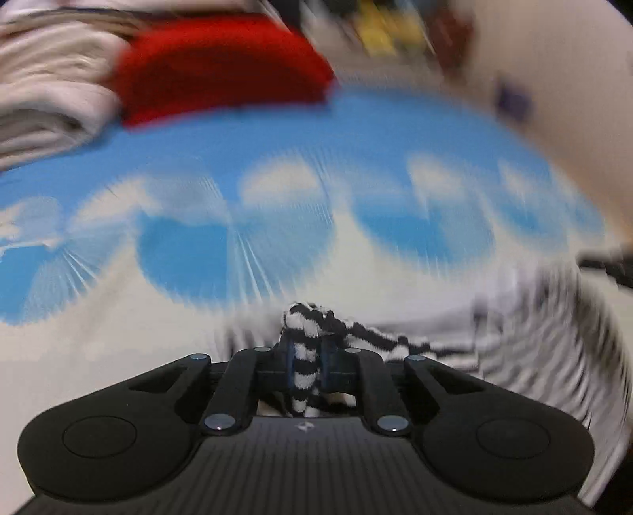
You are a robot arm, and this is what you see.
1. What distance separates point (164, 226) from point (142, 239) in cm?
Roughly 3.5 centimetres
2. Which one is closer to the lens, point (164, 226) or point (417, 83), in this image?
Point (164, 226)
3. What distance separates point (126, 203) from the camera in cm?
Roughly 38.3 centimetres
